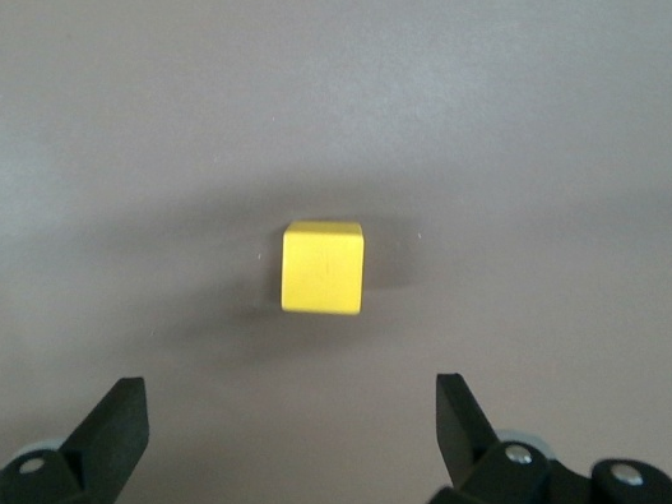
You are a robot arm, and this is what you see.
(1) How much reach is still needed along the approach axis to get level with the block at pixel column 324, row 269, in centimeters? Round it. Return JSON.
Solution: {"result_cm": 15}
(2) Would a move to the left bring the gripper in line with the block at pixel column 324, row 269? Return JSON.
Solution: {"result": false}
